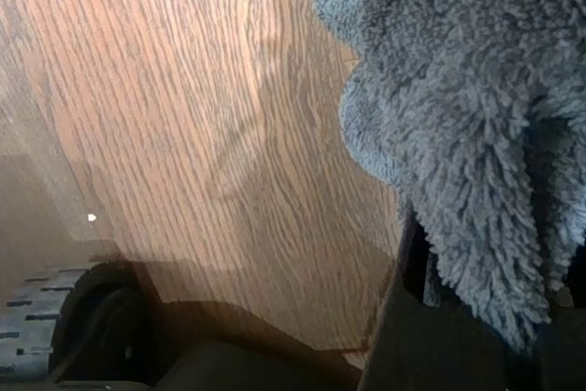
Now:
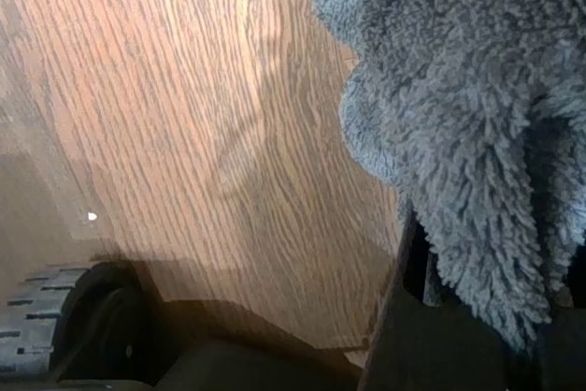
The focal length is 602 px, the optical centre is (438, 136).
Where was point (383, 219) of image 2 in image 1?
[383, 220]
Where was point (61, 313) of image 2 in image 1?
[60, 314]
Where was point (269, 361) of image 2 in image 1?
[268, 362]
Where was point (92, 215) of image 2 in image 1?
[91, 216]
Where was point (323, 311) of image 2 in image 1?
[323, 312]
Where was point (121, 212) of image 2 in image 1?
[121, 214]
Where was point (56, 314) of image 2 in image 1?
[55, 315]
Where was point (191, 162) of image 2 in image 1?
[190, 163]
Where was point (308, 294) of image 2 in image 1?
[308, 295]
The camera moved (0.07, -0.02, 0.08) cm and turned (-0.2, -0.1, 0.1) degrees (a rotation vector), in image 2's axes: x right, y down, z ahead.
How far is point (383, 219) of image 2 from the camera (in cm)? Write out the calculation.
Match in image 1: (383, 220)
Lens distortion: small
Corrected for the turn = (383, 220) rotated by (0.2, 0.1, -0.1) degrees = (384, 218)
Shift in x = 384 − 383 = 1 px, too small to triangulate
Depth ≈ 51.8 cm
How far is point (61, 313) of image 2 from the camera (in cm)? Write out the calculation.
Match in image 1: (60, 314)
Lens distortion: small
Corrected for the turn = (60, 314) rotated by (0.2, 0.1, -0.1) degrees = (62, 312)
Shift in x = 62 − 61 = 1 px, too small to triangulate
Depth ≈ 43.9 cm
